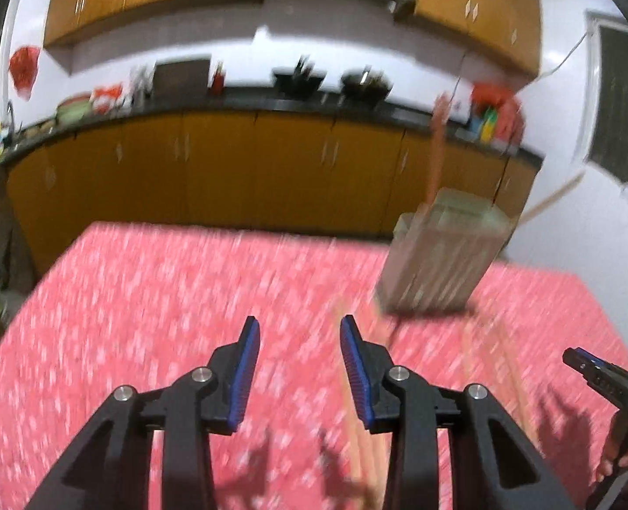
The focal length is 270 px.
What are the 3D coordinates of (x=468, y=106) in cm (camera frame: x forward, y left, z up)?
(161.9, -122.1, 115.9)

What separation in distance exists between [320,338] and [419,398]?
0.738 ft

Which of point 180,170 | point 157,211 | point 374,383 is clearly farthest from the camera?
point 157,211

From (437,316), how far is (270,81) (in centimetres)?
173.2

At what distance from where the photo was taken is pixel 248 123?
1.15 m

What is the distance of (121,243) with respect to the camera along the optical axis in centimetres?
36.1

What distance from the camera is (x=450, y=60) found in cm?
141.0

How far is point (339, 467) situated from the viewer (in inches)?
6.76

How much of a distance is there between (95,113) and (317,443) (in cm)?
210.8

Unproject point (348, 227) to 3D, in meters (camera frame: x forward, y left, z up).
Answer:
(1.563, -0.202, 0.160)

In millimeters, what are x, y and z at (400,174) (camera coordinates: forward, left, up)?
(1377, -474, 441)

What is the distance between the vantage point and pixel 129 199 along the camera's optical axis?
4.250 feet

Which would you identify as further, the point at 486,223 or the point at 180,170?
the point at 180,170

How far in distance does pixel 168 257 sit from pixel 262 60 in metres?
1.64

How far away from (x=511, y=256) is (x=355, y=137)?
154.0 cm

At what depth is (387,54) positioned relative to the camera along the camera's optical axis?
4.620 ft

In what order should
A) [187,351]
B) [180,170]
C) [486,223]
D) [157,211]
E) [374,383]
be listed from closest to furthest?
[374,383] → [187,351] → [486,223] → [180,170] → [157,211]

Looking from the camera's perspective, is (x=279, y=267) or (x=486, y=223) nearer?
(x=486, y=223)

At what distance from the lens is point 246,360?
0.09 metres

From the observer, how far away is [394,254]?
0.943ft

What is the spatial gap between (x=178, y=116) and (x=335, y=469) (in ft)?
4.67

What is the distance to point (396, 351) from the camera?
11.03 inches

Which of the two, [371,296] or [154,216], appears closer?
[371,296]
